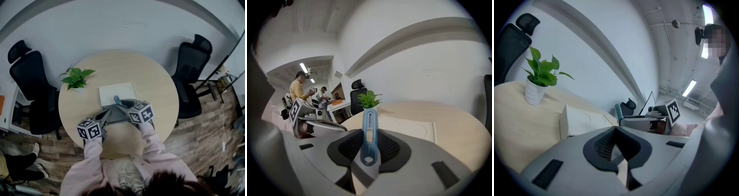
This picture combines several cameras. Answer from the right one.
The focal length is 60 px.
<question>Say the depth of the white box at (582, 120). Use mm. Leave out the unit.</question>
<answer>198</answer>
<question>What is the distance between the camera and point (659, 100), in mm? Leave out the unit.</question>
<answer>3468</answer>
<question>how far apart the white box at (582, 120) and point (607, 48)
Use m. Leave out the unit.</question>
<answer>0.870</answer>
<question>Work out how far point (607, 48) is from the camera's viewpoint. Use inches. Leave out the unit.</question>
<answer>25.2</answer>
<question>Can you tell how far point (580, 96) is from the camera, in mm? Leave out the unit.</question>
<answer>693</answer>
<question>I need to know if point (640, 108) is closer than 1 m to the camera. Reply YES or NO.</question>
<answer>NO.</answer>
